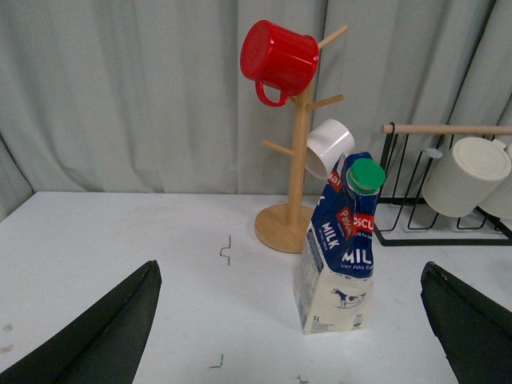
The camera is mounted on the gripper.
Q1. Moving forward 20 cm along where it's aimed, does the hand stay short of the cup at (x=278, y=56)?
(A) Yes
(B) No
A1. (A) Yes

